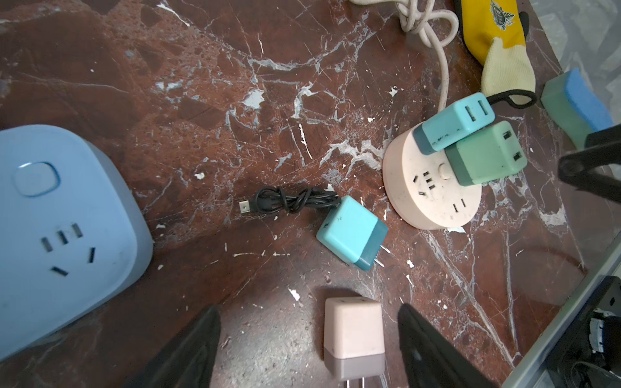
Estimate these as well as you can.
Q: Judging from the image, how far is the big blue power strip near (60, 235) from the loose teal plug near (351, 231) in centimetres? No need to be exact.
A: ~17 cm
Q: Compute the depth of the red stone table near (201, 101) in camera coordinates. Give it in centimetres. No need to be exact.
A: ~18 cm
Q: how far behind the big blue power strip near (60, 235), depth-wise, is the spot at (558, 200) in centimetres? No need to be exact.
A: ~21 cm
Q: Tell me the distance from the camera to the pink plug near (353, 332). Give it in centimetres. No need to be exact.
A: ~16 cm
